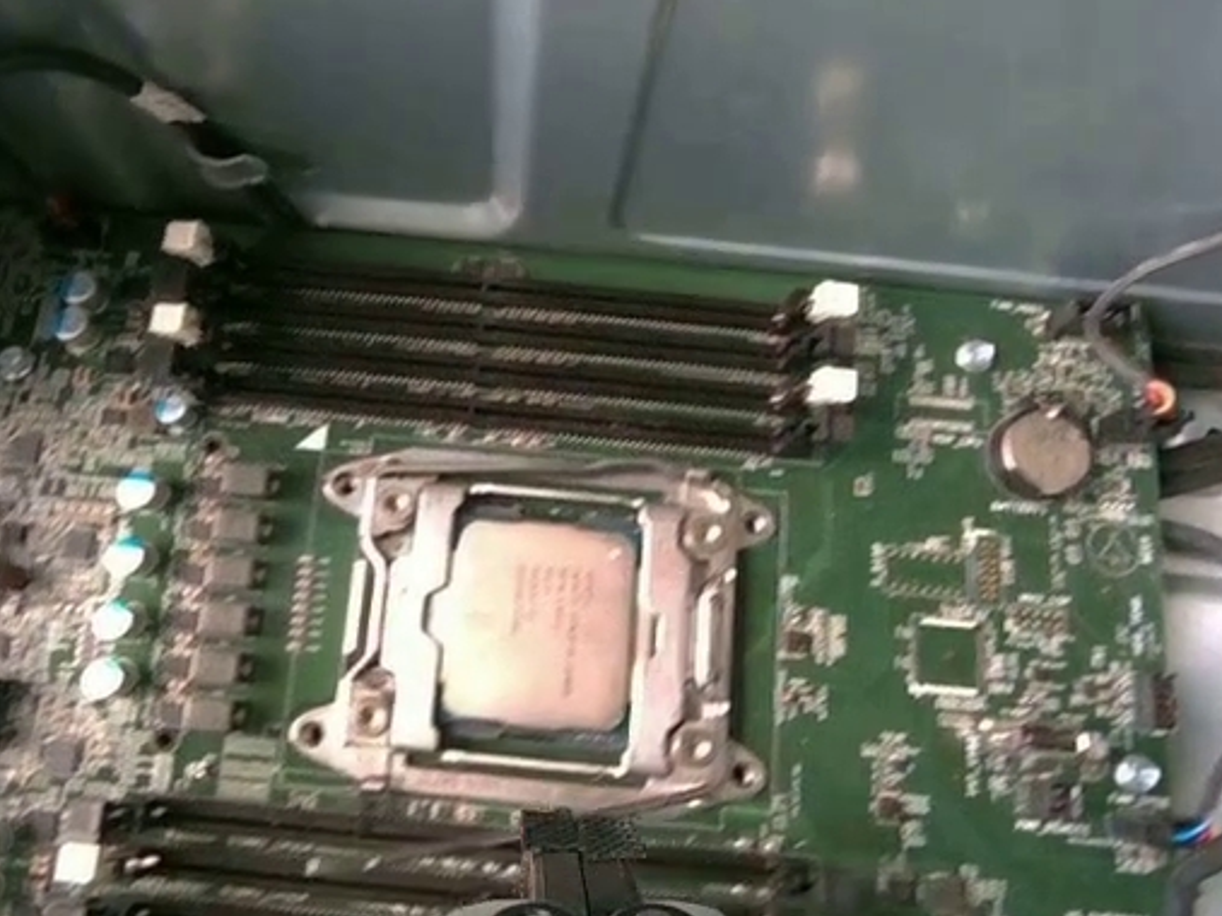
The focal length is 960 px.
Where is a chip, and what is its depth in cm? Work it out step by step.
Pixel: (533, 615)
Endpoints: (524, 726), (537, 521)
Apparent span = √((537 - 524)² + (726 - 521)²) = 205 px
Actual span ≈ 4.4 cm
Distance = focal length × actual span / apparent span = 960 × 4.4 / 205 = 20.6 cm
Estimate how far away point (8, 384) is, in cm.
22.4
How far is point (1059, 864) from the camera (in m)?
0.205
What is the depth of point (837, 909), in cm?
20.1
